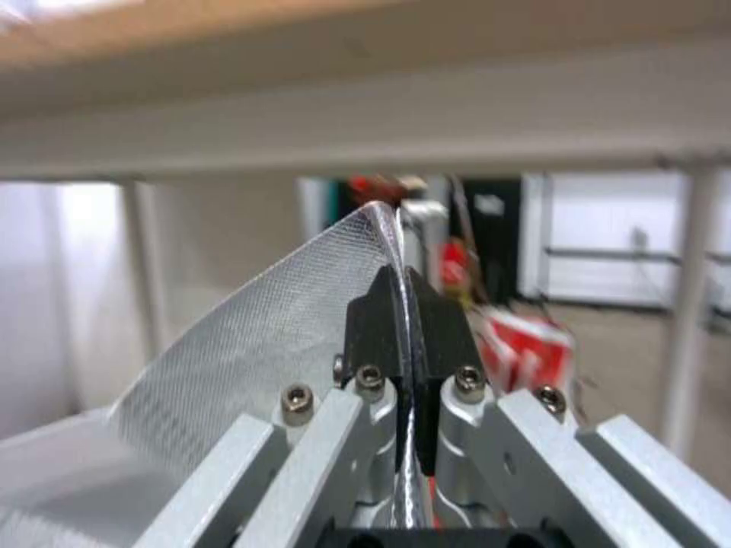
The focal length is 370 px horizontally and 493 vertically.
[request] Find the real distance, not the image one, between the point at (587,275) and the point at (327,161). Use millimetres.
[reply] approx 2838 millimetres
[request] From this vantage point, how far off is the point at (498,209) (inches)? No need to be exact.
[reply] Roughly 105 inches from the viewpoint.
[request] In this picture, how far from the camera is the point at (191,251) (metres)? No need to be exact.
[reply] 1.08 metres, roughly.
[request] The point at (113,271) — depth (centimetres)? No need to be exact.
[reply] Roughly 118 centimetres from the viewpoint.
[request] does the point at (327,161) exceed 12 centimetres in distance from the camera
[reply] yes
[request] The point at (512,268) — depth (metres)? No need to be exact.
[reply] Roughly 2.70 metres.
